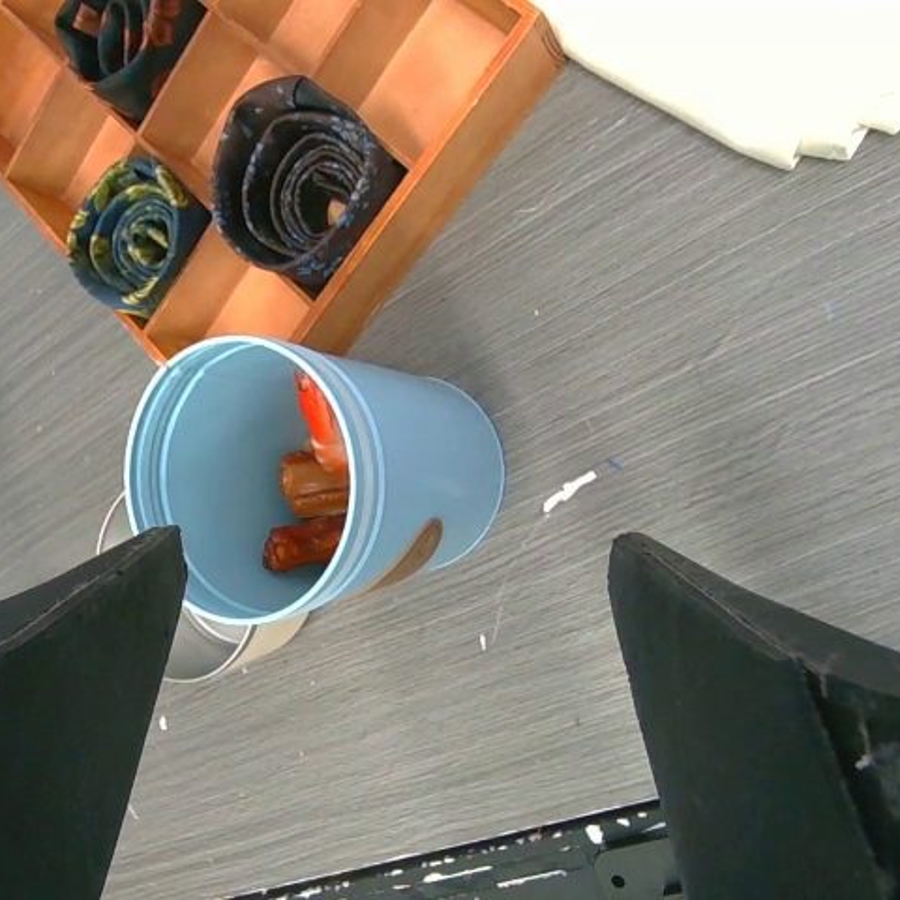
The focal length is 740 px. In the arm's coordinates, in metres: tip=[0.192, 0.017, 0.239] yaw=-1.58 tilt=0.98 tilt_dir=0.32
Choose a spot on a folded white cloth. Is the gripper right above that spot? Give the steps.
Folded white cloth: pixel (790, 77)
Going straight down, the gripper lands at: (607, 507)
Offset right in the image ~ 0.082 m
Offset up in the image ~ 0.184 m
Image right, in the arm's axes = (cos(yaw), sin(yaw)) = (cos(-1.58), sin(-1.58)) = (-0.009, -1.000)
Image up, in the arm's axes = (-sin(yaw), cos(yaw)) = (1.000, -0.009)
Move = offset right * image right + offset up * image up = 0.082 * (-0.009, -1.000) + 0.184 * (1.000, -0.009) = (0.183, -0.084) m
New position = tip + move = (0.192, 0.017) + (0.183, -0.084) = (0.375, -0.067) m
Distance to move = sqrt(0.183**2 + (-0.084)**2) = 0.201 m
Lined up (within 0.02 m)? 0.201 >= 0.02, so no
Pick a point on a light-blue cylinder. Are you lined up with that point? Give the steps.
Light-blue cylinder: pixel (379, 471)
Going straight down, the gripper lands at: (607, 507)
Offset right in the image ~ -0.052 m
Offset up in the image ~ 0.017 m
Image right, in the arm's axes = (cos(yaw), sin(yaw)) = (cos(-1.58), sin(-1.58)) = (-0.009, -1.000)
Image up, in the arm's axes = (-sin(yaw), cos(yaw)) = (1.000, -0.009)
Move = offset right * image right + offset up * image up = -0.052 * (-0.009, -1.000) + 0.017 * (1.000, -0.009) = (0.017, 0.052) m
New position = tip + move = (0.192, 0.017) + (0.017, 0.052) = (0.209, 0.069) m
Distance to move = sqrt(0.017**2 + 0.052**2) = 0.055 m
Lined up (within 0.02 m)? 0.055 >= 0.02, so no
